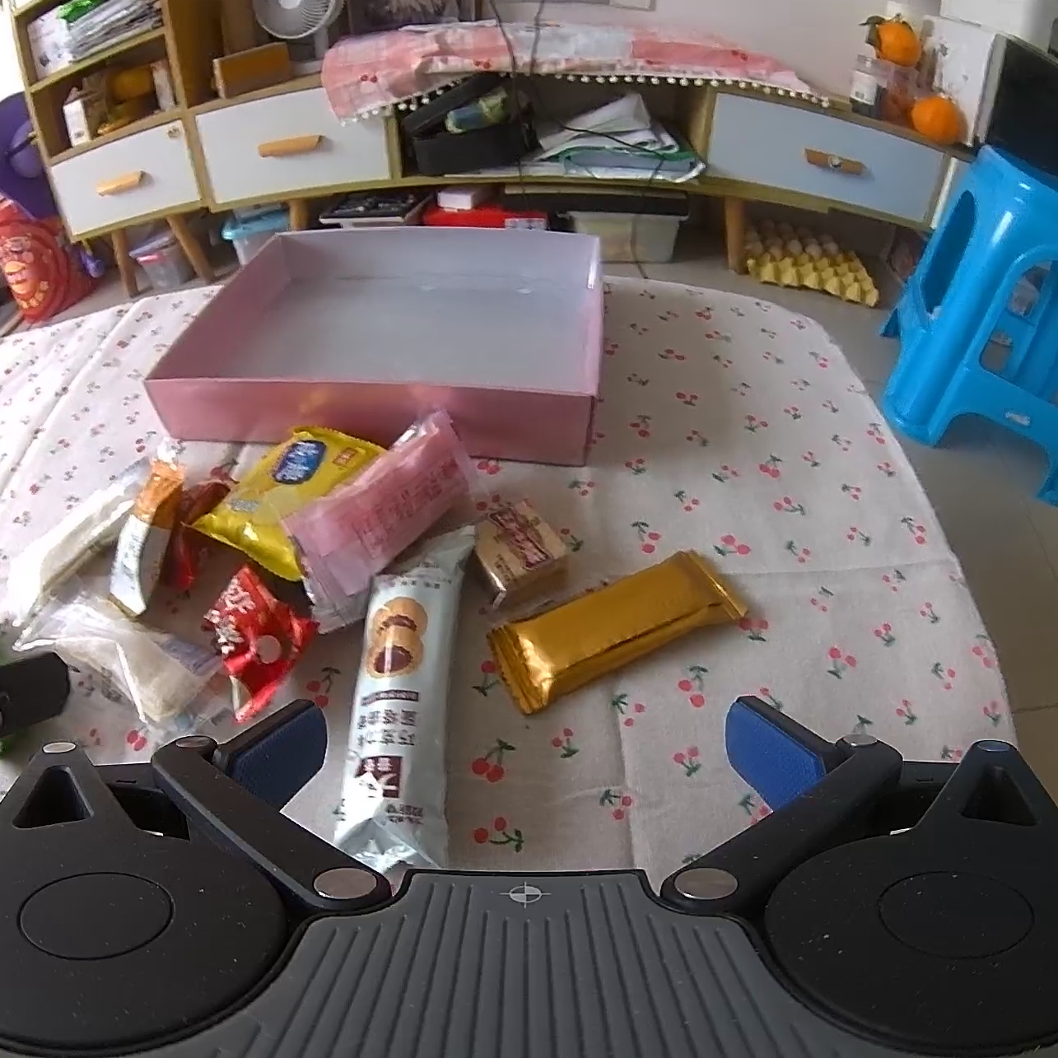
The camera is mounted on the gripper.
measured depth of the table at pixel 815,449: 12.8 inches
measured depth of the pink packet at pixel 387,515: 9.5 inches
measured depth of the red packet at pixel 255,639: 8.6 inches
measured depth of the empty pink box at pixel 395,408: 11.4 inches
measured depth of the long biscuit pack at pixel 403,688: 8.2 inches
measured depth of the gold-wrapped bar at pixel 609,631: 9.5 inches
